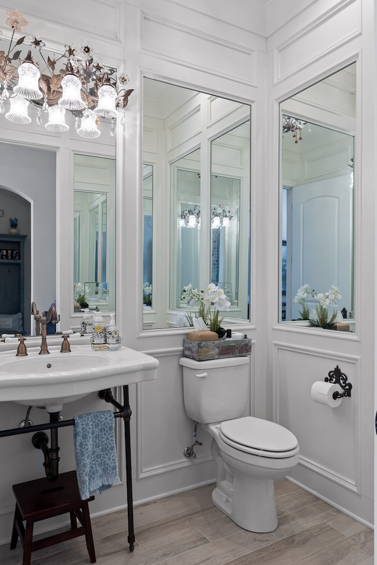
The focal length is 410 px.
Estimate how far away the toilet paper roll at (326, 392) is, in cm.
207.6
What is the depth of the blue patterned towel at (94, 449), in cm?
165.9
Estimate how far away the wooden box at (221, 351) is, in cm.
226.6
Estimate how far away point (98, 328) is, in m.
1.999
